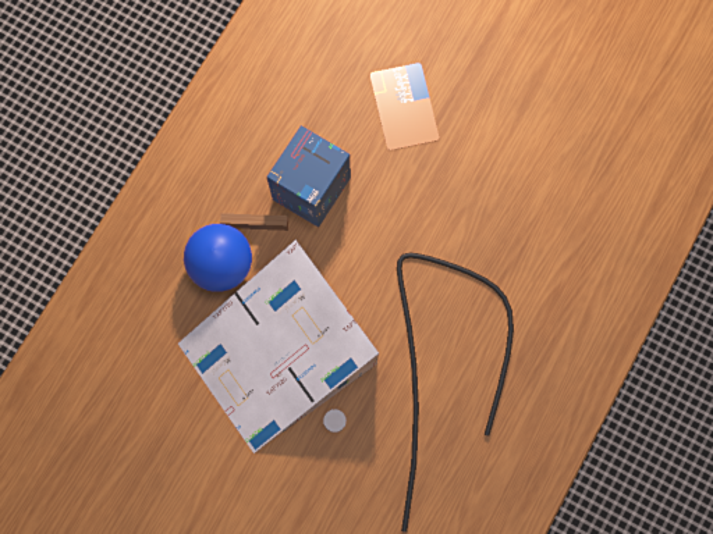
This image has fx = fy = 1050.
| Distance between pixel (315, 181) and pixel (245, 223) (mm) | 93 millimeters |
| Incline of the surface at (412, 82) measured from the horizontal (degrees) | 0° |
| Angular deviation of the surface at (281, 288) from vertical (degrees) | 63° |
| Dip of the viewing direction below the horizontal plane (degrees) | 77° |
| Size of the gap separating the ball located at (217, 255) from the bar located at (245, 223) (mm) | 8 millimeters |
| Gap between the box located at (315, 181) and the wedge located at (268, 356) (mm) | 36 millimeters |
